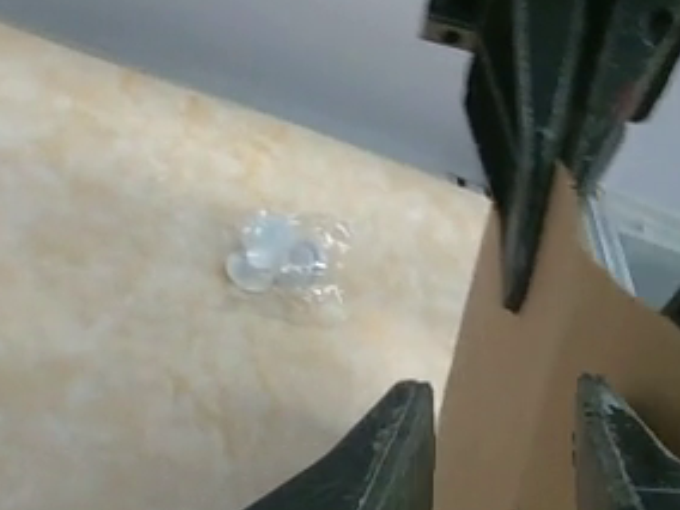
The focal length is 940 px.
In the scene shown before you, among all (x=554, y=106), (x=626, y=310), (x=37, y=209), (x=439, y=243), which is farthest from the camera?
(x=439, y=243)

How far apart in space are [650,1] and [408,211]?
57.9cm

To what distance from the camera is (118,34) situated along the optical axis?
0.82 metres

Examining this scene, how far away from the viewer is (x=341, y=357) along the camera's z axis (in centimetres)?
65.9

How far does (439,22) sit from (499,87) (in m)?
0.04

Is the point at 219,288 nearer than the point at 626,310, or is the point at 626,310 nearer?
the point at 626,310

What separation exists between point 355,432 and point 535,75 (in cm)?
14.0

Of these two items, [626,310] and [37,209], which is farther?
[37,209]

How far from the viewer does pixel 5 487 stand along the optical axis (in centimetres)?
50.6

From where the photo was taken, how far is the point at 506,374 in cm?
23.9

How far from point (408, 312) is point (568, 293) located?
52.7cm

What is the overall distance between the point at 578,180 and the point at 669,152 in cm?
73.9

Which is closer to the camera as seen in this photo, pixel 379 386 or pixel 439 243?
pixel 379 386

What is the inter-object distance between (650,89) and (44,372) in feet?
1.32

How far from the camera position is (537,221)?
0.781ft

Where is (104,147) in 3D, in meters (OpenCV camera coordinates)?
(-0.164, -0.076, 0.703)

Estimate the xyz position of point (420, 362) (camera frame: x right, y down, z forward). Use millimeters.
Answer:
(60, 79, 686)

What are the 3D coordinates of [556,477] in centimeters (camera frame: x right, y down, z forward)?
(4.2, 4.4, 17.9)

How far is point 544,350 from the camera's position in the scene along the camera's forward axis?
19.8 cm

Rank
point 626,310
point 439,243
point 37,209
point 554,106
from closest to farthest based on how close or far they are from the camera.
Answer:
point 626,310, point 554,106, point 37,209, point 439,243

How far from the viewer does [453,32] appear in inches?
11.28

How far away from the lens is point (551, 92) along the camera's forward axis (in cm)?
23.3

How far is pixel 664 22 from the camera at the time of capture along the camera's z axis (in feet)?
0.74
